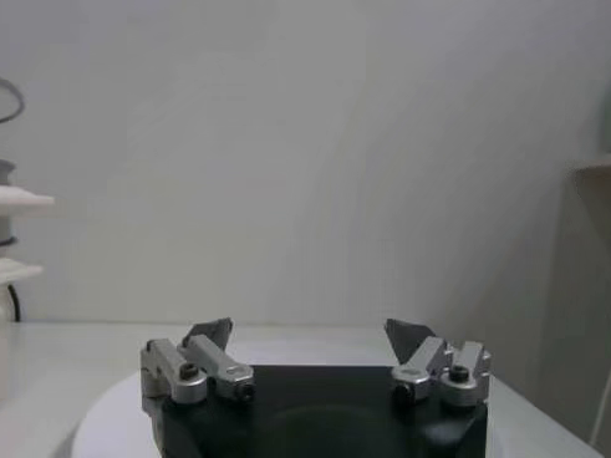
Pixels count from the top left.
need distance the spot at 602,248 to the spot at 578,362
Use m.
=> About 0.204 m.
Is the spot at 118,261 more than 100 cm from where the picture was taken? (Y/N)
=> N.
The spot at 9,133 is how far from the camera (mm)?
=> About 589 mm.
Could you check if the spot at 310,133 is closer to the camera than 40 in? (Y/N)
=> Y.
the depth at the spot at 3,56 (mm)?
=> About 582 mm.
